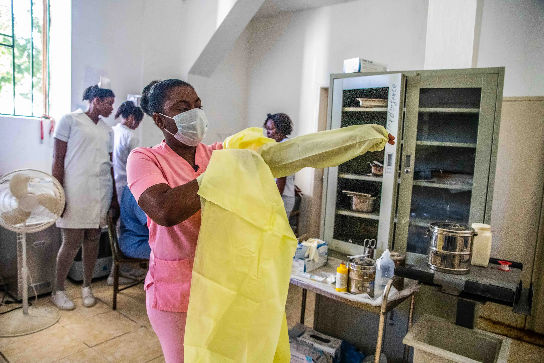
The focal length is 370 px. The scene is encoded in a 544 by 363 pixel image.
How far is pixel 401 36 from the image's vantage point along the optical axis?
3.76m

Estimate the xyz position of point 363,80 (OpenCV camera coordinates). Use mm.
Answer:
(588, -648, 2395)

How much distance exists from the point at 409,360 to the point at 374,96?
65.3 inches

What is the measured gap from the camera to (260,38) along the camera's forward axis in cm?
486

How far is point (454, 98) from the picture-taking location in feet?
7.58

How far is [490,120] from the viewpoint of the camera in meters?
2.12

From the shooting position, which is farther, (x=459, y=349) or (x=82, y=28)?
(x=82, y=28)

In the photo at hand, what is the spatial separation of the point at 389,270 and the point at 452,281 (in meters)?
0.30

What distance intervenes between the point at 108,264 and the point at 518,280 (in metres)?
3.29

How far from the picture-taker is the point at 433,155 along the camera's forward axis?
95.9 inches

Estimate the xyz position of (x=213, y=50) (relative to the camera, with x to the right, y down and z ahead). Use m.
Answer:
(-0.61, -1.37, 3.89)

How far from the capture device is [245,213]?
3.03 feet

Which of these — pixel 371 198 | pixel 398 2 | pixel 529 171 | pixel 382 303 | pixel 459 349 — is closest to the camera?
pixel 382 303

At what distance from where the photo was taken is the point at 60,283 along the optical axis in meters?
2.99

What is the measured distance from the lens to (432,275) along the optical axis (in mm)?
1727

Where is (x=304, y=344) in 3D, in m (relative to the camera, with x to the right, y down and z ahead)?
(0.19, 0.98, 2.24)

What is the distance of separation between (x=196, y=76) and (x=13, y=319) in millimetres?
2783

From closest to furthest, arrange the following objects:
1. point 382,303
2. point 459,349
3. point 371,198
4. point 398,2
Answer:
1. point 382,303
2. point 459,349
3. point 371,198
4. point 398,2

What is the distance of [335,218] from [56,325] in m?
2.14

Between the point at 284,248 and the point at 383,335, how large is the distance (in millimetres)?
1687

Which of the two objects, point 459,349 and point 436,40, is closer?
point 459,349

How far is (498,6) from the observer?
10.3ft

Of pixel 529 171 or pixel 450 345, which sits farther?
pixel 529 171
